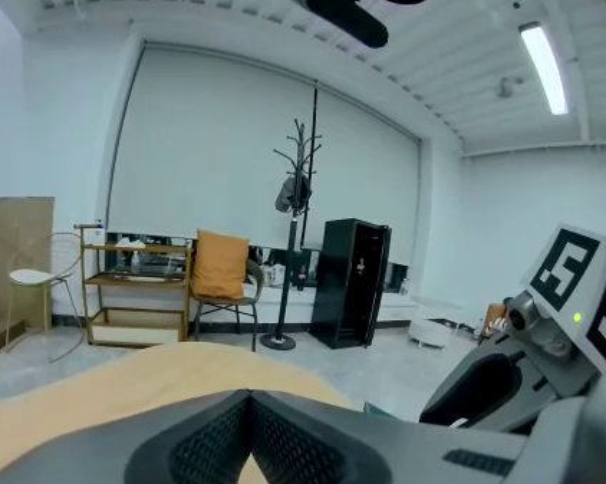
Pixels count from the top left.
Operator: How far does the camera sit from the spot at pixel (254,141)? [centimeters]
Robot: Approx. 187.6 centimeters.
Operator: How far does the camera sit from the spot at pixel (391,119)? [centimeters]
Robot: Approx. 278.5 centimeters.
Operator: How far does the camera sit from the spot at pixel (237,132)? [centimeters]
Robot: Approx. 179.9 centimeters.
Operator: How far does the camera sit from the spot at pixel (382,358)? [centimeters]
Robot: Approx. 160.7 centimeters.
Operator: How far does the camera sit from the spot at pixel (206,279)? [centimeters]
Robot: Approx. 126.5 centimeters.
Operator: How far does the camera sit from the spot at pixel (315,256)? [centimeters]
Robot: Approx. 216.6 centimeters.
